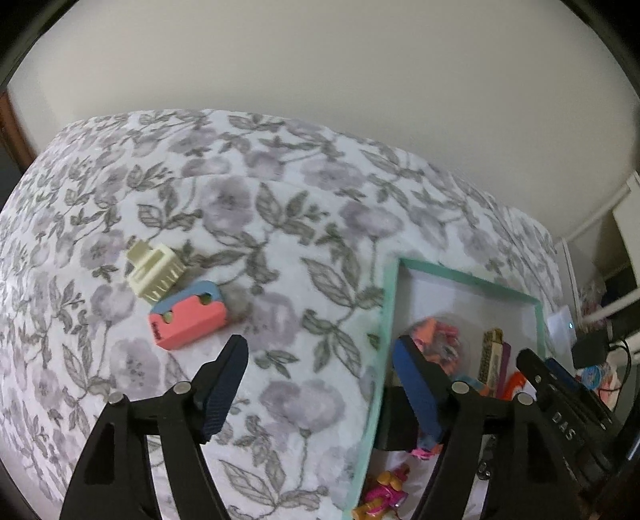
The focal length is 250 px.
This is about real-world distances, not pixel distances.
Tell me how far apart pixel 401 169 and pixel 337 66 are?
0.17 m

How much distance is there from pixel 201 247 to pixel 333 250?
129 millimetres

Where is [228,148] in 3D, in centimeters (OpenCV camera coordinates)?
(-11.9, -16.6, 27.8)

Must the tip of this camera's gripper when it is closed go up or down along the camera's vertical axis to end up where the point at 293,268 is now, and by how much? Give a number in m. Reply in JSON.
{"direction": "up", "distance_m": 0.040}

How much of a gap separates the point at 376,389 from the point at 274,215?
186 mm

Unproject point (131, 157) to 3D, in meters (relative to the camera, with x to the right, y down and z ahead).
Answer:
(-0.281, -0.177, 0.258)

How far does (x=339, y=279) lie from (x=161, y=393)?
192 millimetres

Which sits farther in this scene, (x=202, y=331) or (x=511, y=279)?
(x=511, y=279)

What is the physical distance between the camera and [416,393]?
80mm

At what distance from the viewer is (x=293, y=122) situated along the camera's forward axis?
31.5 cm

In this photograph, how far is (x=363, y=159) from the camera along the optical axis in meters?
0.30

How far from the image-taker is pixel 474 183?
0.33 m

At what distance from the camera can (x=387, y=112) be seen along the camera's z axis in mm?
290

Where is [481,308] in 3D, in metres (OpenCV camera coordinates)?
(0.184, 0.038, 0.233)

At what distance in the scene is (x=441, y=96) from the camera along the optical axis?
24.2 centimetres

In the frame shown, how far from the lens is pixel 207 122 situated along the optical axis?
0.978 feet

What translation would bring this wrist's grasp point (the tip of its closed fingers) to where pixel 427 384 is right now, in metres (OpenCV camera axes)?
(0.038, 0.004, -0.056)

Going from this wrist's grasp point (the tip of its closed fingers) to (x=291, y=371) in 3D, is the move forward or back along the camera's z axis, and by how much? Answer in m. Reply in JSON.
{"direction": "forward", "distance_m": 0.058}

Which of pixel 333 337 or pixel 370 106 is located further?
pixel 370 106

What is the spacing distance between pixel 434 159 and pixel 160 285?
0.40 metres

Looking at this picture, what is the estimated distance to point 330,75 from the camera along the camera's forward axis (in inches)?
10.22

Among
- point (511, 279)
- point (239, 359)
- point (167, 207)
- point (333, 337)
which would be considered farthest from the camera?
point (511, 279)

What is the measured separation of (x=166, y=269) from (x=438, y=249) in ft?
0.91

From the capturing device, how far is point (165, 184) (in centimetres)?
23.2

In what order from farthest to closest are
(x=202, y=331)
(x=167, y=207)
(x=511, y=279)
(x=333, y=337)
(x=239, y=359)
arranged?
(x=511, y=279) > (x=167, y=207) > (x=333, y=337) > (x=202, y=331) > (x=239, y=359)

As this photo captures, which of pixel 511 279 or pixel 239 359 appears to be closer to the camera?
pixel 239 359

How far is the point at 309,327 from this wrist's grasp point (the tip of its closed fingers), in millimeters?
75
